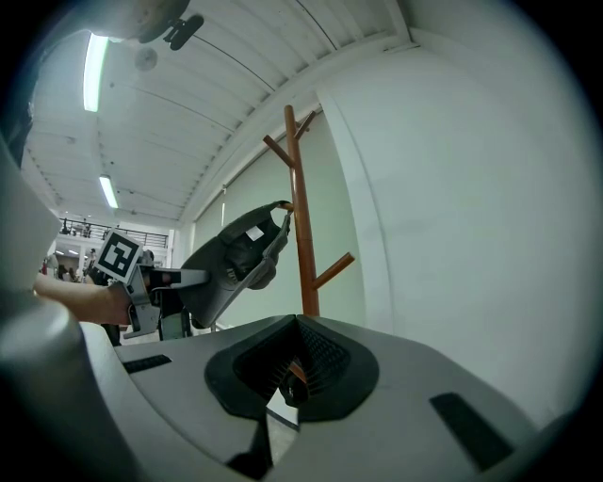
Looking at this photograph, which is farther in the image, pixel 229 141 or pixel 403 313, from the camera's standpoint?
pixel 229 141

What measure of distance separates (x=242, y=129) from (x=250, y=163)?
39.7 cm

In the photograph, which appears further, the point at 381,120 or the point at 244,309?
the point at 244,309

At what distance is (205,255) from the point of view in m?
0.236

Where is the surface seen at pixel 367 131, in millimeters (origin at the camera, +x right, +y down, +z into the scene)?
(323, -533, 552)

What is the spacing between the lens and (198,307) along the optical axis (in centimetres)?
20.3

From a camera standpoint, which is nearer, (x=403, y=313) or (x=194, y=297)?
(x=194, y=297)

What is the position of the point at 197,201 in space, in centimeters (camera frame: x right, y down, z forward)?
(-188.9, -71.4, 220.8)

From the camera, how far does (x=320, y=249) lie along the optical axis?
0.888 meters

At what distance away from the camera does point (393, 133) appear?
48.2cm

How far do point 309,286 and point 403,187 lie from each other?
20.22 inches

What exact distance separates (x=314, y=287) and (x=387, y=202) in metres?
0.450

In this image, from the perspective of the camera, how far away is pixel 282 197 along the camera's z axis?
3.731ft

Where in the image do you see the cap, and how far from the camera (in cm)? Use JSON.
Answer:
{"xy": [236, 262], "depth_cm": 26.3}

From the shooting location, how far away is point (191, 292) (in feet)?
0.675

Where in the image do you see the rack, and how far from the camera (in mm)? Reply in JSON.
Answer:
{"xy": [302, 235], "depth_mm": 284}

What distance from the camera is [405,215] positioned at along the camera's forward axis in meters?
0.449

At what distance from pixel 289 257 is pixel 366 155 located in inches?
31.23

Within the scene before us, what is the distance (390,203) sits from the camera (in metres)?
0.484
